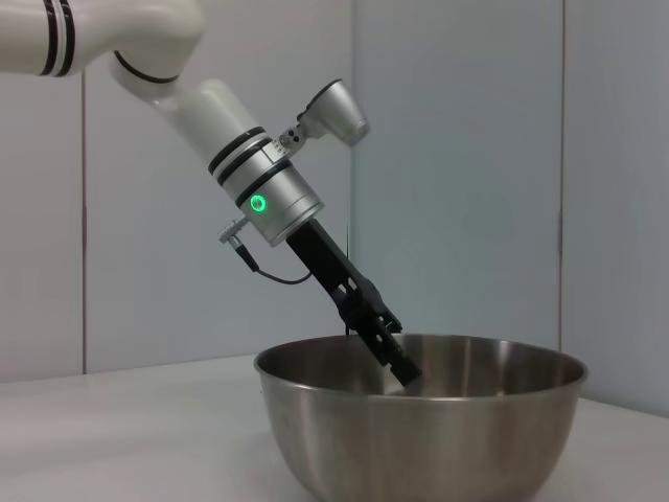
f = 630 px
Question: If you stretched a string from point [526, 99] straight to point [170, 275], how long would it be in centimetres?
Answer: 49.6

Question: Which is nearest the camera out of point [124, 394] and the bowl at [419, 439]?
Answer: bowl at [419, 439]

